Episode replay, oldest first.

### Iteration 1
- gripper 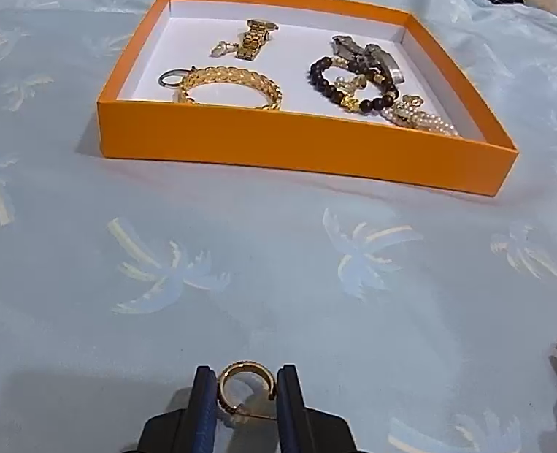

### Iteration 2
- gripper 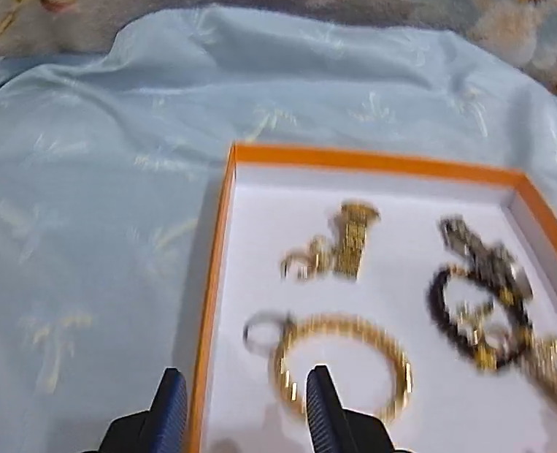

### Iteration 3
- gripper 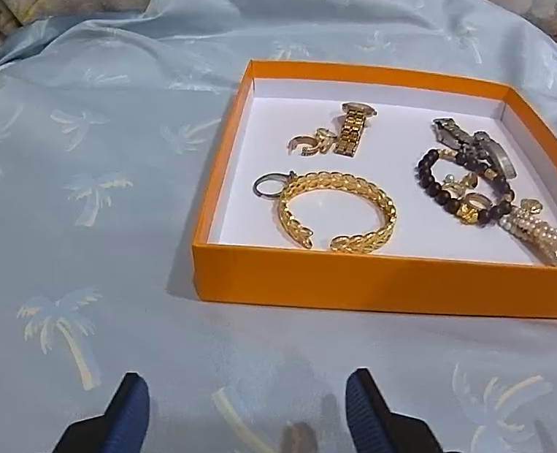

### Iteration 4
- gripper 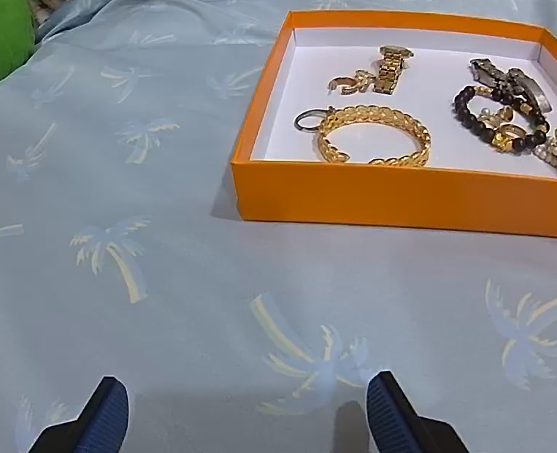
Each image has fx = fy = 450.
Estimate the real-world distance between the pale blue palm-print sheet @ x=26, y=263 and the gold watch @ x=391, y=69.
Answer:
~24.2 centimeters.
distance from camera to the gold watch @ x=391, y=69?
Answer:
~27.4 centimeters.
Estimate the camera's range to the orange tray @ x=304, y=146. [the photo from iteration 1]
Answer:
~20.2 centimeters.
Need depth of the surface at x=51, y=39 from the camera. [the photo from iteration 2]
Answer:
~37.9 centimeters.
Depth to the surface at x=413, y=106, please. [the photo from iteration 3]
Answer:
~32.6 centimeters.
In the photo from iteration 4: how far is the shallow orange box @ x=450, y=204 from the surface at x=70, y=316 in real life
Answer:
~15.8 centimeters.
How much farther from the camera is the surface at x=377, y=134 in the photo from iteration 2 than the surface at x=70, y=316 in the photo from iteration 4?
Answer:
16.8 centimeters.
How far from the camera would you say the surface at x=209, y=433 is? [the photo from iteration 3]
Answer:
~13.5 centimeters.
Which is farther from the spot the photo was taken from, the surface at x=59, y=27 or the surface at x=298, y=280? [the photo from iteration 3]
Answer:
The surface at x=59, y=27.
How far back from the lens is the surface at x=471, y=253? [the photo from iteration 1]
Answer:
~19.1 centimeters.
